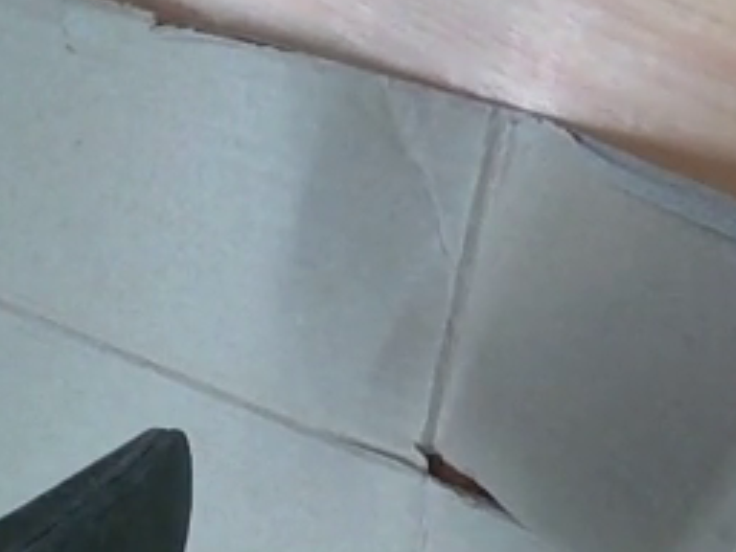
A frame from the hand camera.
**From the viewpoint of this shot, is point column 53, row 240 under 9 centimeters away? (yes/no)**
No

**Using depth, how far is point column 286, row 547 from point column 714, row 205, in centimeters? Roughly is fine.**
9 centimeters

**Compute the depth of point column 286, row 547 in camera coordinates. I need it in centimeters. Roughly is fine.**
19 centimeters

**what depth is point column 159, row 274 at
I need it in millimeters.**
195 millimeters

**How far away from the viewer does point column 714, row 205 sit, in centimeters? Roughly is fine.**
15 centimeters

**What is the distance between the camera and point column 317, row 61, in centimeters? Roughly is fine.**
17 centimeters

